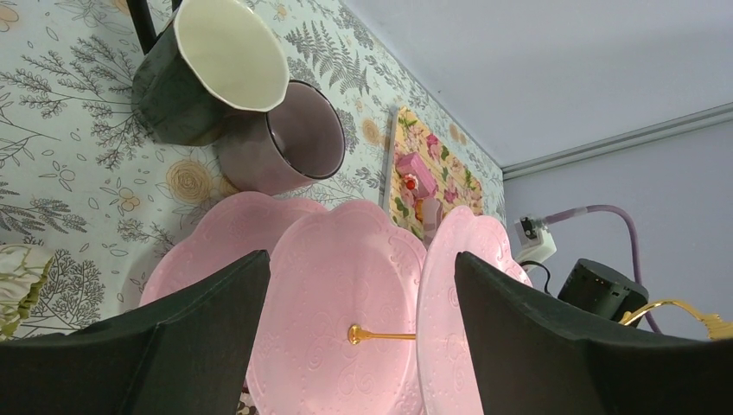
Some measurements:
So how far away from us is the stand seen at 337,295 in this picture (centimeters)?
Around 27.1 cm.
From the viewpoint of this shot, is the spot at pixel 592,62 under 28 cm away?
No.
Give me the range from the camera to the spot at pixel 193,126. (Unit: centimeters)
Around 26.2 cm.
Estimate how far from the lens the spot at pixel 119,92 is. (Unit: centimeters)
Around 28.9 cm.
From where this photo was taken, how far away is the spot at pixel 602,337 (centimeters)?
Around 6.7 cm.
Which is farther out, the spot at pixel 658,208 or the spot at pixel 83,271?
The spot at pixel 658,208.
